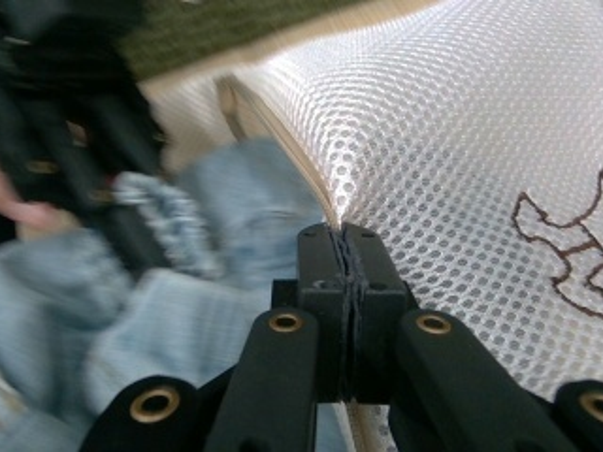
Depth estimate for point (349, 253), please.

About 0.094 m from the camera.

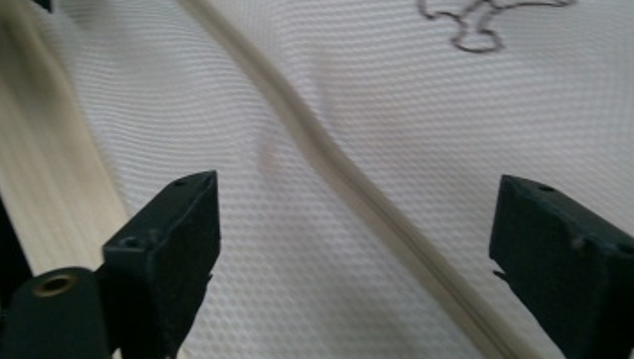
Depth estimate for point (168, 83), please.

About 0.203 m from the camera.

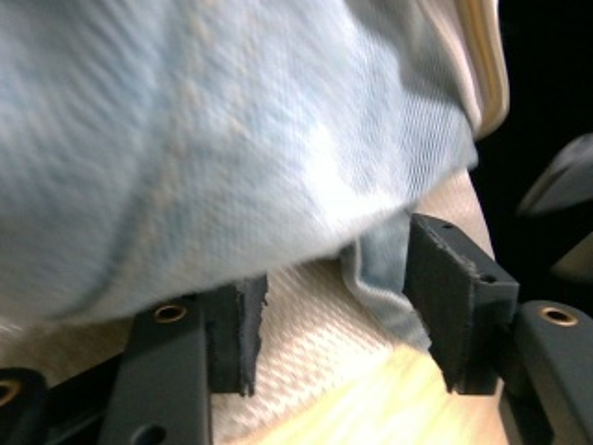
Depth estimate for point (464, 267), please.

About 0.075 m from the camera.

